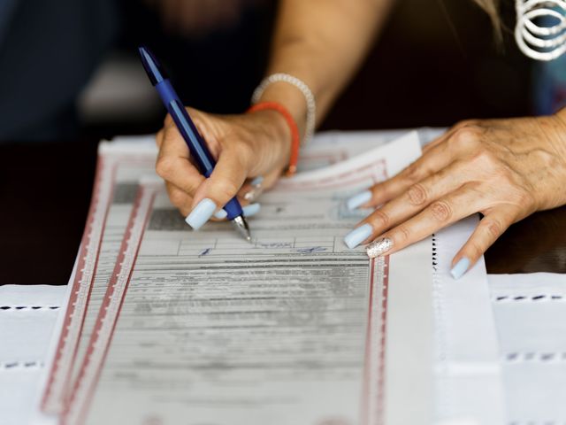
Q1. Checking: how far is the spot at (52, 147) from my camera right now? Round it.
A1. 83 cm

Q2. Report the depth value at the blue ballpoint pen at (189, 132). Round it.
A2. 69 cm

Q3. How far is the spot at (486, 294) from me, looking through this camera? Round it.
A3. 63 cm

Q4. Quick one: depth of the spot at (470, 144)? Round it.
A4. 71 cm

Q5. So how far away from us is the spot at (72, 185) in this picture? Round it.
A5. 78 cm

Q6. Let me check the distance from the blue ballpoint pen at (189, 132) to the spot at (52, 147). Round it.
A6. 18 cm

